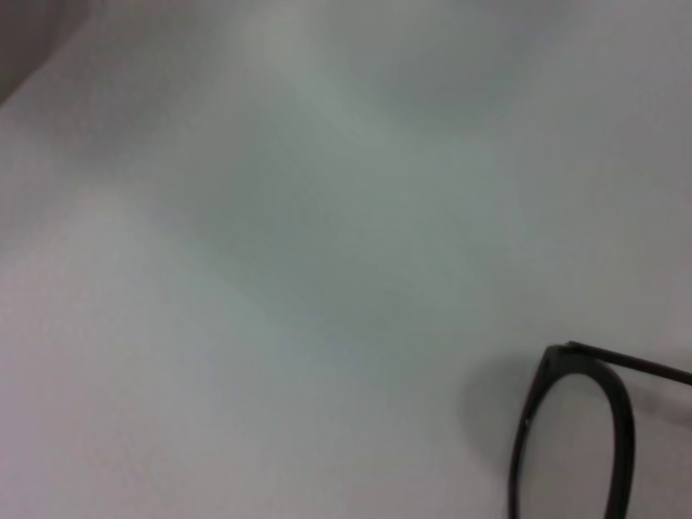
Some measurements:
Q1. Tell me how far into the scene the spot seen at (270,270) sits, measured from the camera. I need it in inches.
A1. Depth: 8 inches.

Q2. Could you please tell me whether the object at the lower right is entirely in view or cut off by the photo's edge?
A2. It is cut off by the edge of the photo, so only part of it is in view.

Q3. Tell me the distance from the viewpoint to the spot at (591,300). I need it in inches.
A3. About 8 inches from the camera.

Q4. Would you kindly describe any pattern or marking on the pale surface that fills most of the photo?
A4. The surface looks plain, with no printed pattern, only soft, blurry shadows.

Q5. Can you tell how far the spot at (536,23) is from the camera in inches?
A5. 9 inches or so.

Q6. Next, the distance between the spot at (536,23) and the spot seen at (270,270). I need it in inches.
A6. The distance is about 5 inches.

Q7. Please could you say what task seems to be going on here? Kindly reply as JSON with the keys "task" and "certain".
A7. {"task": "possibly approaching a pair of black-framed glasses to pick them up, or moving away after placing them", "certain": false}

